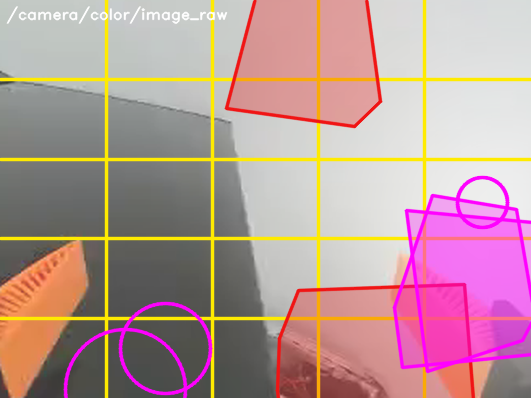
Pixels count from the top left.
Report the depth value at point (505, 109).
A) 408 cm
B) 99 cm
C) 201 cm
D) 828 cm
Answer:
B) 99 cm
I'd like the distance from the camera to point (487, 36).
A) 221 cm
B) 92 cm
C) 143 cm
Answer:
B) 92 cm
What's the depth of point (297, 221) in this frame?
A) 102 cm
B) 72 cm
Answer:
A) 102 cm
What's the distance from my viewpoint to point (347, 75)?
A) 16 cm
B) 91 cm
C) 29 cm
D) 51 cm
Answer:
B) 91 cm
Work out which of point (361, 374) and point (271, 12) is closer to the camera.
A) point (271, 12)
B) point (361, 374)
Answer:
A) point (271, 12)
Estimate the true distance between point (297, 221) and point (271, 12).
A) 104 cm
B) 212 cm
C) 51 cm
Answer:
C) 51 cm
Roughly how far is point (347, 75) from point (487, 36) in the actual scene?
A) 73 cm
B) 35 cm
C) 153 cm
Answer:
B) 35 cm
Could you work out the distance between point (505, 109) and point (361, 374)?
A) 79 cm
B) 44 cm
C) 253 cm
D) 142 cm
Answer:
A) 79 cm
